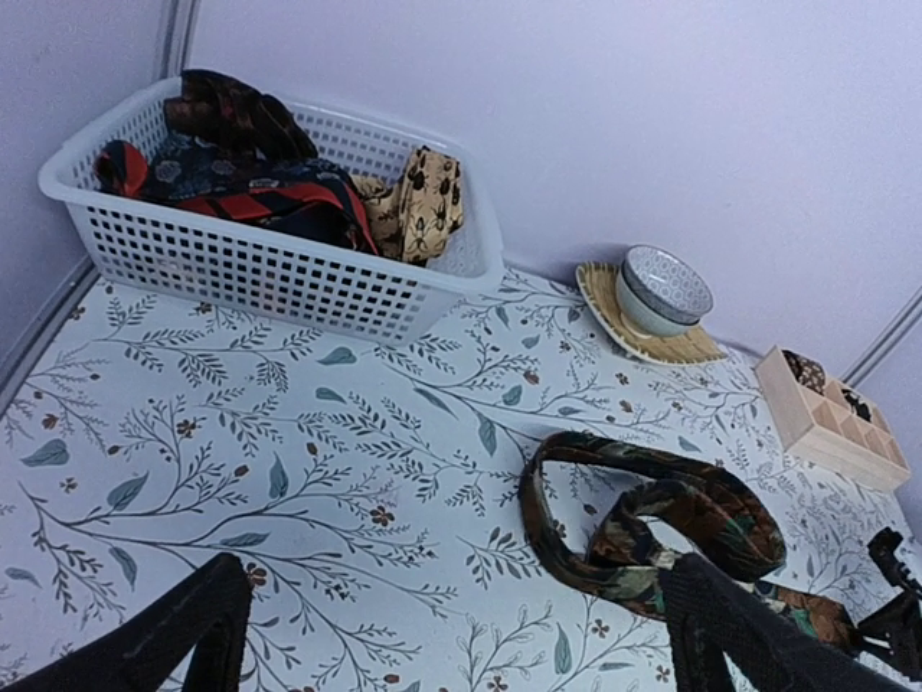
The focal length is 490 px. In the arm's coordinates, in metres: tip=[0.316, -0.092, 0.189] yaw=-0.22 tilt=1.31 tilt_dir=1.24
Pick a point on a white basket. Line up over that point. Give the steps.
White basket: at (149, 245)
Going straight down, the gripper lands at: (327, 684)
Offset right in the image ≈ -0.182 m
Offset up in the image ≈ 0.223 m
Image right, in the arm's axes = (cos(yaw), sin(yaw)) = (cos(-0.22), sin(-0.22)) = (0.976, -0.218)
Image up, in the arm's axes = (-sin(yaw), cos(yaw)) = (0.218, 0.976)
Move = offset right × image right + offset up × image up = -0.182 × (0.976, -0.218) + 0.223 × (0.218, 0.976) = (-0.129, 0.257) m
Goal = tip + move = (0.316, -0.092) + (-0.129, 0.257) = (0.187, 0.165) m
Length of the move = √((-0.129)² + 0.257²) = 0.288 m
Lined up to begin with (within 0.02 m)? 0.288 ≥ 0.02, so no
